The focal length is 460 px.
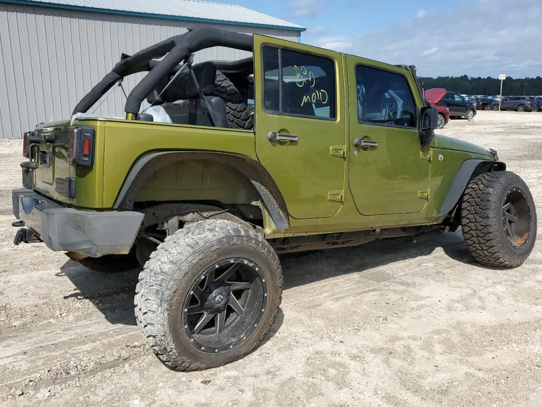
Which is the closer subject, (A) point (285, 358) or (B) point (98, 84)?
(A) point (285, 358)

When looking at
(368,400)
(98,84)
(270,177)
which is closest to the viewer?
(368,400)

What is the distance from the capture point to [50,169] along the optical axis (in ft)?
9.96

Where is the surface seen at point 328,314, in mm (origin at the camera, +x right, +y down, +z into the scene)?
(439, 840, 3538)

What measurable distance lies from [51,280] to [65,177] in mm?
1706

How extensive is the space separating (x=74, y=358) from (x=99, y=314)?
0.65 metres

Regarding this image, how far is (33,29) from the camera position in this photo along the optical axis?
1468 centimetres

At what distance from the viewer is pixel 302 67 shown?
10.8 ft

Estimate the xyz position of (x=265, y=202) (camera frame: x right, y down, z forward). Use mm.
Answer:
(-38, -5, 3080)

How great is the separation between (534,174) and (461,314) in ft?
28.4

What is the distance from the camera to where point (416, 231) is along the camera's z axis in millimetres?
4494

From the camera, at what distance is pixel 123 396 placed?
2498 millimetres

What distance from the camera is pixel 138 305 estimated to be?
2555mm

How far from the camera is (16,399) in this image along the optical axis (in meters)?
2.45

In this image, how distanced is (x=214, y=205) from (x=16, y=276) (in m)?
2.15

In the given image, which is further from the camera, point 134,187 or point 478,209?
point 478,209

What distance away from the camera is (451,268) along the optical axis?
4.68m

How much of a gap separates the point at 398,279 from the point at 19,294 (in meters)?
3.27

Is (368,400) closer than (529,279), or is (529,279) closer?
(368,400)

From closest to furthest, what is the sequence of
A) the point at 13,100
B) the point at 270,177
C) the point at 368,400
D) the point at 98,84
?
1. the point at 368,400
2. the point at 270,177
3. the point at 98,84
4. the point at 13,100

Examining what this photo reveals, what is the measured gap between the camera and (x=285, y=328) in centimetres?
330

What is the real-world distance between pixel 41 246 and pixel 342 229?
3.34m

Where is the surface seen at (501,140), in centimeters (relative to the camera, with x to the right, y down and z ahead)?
(845, -231, 1705)
